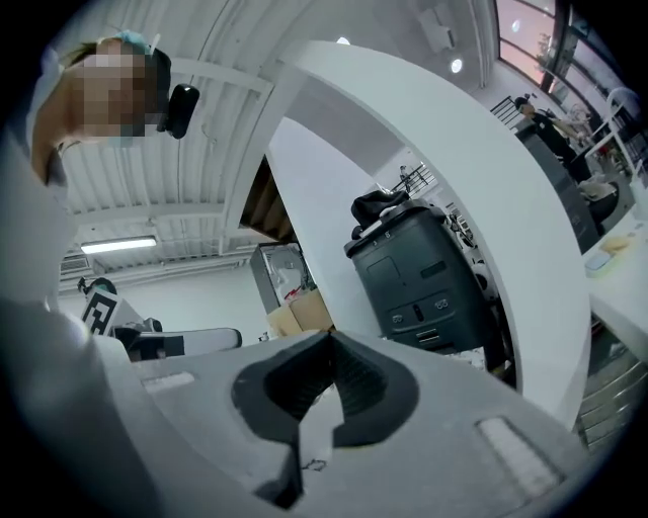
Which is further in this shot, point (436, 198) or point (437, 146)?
point (436, 198)

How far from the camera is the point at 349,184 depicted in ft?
6.886

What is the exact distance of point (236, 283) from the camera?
119.20 inches

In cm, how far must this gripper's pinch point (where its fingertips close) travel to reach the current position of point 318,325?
87.9

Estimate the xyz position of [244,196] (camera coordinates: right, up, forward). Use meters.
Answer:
(-1.095, 0.775, 1.812)

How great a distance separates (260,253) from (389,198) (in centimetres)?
151.3

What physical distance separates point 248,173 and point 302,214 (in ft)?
3.417

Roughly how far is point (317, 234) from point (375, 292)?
59.1cm

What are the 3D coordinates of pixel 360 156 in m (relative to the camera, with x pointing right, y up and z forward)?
(1.262, 3.756, 5.159)

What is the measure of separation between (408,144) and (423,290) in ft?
1.954

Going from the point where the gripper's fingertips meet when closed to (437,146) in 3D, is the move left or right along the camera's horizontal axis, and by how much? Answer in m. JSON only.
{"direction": "right", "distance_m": 0.277}

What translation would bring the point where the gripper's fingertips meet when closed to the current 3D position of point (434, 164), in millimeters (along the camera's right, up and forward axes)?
(268, 275, 191)

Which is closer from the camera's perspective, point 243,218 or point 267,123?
point 267,123

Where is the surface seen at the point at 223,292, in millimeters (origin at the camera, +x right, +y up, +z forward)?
(-2143, -771, 2760)

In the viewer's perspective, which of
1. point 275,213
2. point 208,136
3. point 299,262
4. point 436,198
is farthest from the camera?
point 436,198

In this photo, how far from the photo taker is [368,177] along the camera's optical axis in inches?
118.16

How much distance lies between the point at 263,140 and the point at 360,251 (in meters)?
1.467

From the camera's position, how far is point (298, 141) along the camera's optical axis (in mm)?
1850

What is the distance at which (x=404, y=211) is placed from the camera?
65.5 cm

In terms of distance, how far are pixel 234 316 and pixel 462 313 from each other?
11.162 feet

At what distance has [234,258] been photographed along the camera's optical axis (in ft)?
9.508

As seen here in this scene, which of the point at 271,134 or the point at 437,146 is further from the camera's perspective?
the point at 271,134

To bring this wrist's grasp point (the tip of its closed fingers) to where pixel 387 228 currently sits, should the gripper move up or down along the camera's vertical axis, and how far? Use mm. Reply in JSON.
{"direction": "up", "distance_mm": 189}

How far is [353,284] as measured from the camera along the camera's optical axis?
1.113 m

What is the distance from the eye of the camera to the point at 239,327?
8.647 ft

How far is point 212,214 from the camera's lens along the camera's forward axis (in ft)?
6.006

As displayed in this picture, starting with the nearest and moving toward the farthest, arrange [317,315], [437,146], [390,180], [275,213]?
[437,146], [317,315], [275,213], [390,180]
